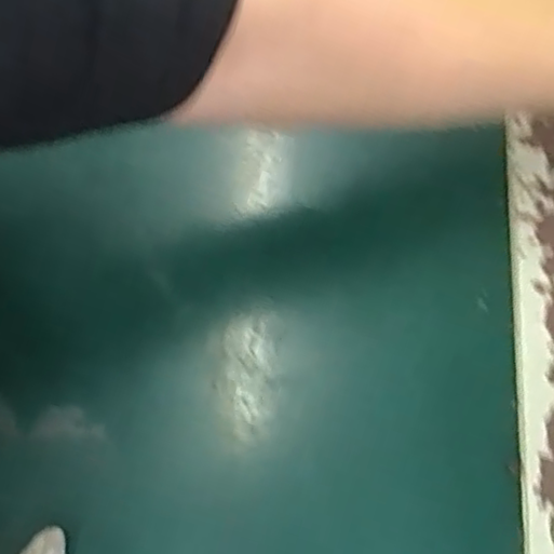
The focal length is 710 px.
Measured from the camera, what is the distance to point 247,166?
0.427 m

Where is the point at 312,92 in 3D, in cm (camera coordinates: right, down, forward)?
(1.6, -7.7, 32.3)

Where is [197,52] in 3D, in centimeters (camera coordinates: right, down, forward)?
(-3.0, -8.4, 29.1)

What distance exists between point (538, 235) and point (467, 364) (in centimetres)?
9.7

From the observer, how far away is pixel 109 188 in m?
0.419

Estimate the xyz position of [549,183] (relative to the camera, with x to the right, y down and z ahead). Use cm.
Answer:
(16.5, -5.5, 44.4)

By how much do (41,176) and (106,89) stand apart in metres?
0.141

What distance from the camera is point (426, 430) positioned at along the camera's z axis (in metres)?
0.370

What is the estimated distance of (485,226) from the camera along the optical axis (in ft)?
1.401

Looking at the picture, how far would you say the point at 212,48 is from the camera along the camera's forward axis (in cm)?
29.1

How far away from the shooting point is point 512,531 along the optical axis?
342 mm

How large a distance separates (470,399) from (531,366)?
0.041 metres

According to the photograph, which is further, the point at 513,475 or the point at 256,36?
the point at 513,475

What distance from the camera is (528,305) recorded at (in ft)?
1.323

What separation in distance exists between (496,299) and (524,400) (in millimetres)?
60

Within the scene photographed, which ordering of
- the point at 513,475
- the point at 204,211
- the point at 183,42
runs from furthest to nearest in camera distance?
the point at 204,211 → the point at 513,475 → the point at 183,42

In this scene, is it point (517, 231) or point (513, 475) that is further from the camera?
point (517, 231)

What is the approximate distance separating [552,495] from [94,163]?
311 mm

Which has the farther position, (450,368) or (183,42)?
(450,368)

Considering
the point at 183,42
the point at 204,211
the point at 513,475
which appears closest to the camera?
the point at 183,42

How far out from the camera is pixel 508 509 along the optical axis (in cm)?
34.7

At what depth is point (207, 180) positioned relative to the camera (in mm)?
426

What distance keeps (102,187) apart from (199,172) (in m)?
0.056
